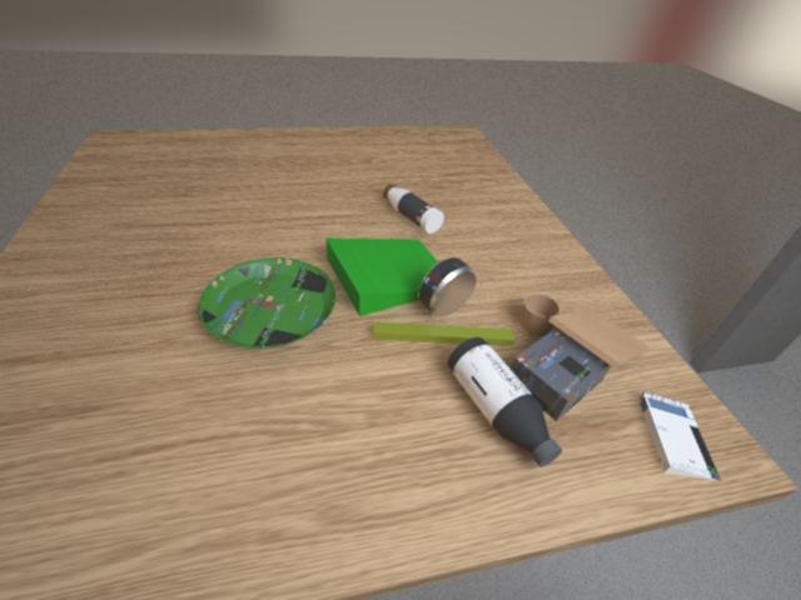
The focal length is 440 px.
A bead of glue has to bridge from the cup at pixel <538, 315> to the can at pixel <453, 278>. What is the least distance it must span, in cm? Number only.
7.2

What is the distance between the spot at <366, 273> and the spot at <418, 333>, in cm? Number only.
12.6

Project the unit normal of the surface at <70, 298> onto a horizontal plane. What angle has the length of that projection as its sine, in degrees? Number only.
0

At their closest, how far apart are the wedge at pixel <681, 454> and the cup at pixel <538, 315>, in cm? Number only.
13.8

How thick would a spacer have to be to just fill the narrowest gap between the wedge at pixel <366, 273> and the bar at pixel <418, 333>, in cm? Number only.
2.9

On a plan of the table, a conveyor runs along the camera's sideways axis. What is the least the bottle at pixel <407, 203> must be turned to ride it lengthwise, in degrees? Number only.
51

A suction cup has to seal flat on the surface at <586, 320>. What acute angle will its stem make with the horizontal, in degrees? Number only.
67

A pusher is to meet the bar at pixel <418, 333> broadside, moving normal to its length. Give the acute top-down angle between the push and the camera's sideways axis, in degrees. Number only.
86

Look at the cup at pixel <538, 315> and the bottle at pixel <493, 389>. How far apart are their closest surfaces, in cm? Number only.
9.1

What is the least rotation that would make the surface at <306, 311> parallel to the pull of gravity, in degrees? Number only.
90

